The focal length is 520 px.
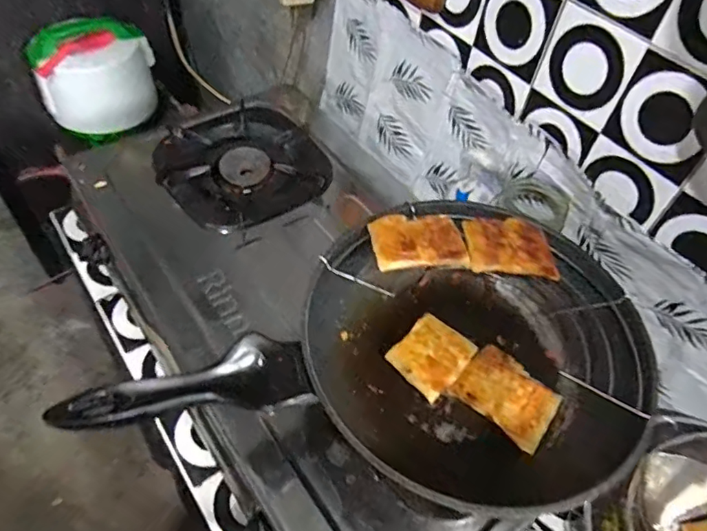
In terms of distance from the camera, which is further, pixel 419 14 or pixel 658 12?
pixel 419 14

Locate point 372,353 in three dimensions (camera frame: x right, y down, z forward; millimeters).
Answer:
(19, 90, 525)

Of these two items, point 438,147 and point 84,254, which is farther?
point 438,147

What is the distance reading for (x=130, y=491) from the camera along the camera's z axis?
1266 mm

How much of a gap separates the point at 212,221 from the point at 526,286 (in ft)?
1.29

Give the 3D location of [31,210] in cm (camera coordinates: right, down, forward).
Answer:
(-98.3, -16.9, 157.5)

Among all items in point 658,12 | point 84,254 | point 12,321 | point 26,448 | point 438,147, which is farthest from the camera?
point 12,321

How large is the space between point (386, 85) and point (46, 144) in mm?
1544

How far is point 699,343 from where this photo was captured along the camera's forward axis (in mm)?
553

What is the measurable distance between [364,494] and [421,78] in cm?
56.0

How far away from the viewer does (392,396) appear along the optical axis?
0.50m

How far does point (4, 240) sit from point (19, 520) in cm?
82.1

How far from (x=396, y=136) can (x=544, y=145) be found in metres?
0.28

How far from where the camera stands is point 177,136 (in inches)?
29.40

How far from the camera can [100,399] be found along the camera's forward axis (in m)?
0.38

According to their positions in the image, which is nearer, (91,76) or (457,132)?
(457,132)

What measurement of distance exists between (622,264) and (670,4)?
10.42 inches

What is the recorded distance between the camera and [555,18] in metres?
0.54

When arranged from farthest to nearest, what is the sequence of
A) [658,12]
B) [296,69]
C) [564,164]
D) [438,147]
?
[296,69]
[438,147]
[564,164]
[658,12]

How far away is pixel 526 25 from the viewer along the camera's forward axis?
1.879ft

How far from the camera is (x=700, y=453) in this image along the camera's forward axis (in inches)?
21.46

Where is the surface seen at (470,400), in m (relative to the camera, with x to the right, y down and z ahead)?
(0.112, 0.129, 0.491)

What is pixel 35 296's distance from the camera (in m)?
1.56
